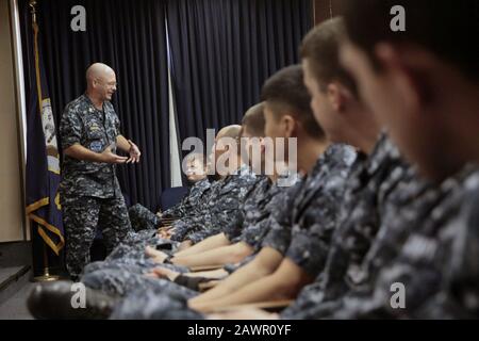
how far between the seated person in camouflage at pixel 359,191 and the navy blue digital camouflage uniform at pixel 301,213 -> Around 0.50 m.
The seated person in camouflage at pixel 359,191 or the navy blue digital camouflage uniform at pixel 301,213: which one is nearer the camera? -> Closer: the seated person in camouflage
